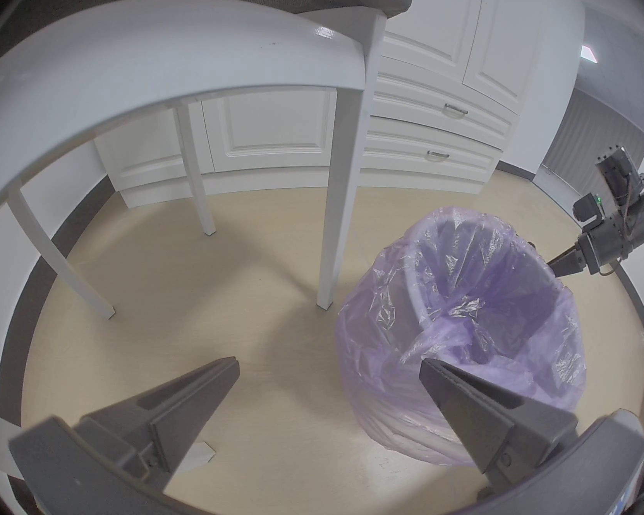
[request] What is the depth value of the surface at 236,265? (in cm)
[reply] The camera is 43.9 cm from the surface at 236,265.
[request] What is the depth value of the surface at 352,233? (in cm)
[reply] The camera is 54.8 cm from the surface at 352,233.
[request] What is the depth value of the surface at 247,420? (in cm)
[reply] The camera is 23.8 cm from the surface at 247,420.
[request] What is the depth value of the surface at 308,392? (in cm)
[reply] The camera is 27.8 cm from the surface at 308,392.
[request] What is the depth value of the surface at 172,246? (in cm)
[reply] The camera is 46.5 cm from the surface at 172,246.
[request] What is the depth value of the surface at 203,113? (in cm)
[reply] The camera is 43.8 cm from the surface at 203,113.
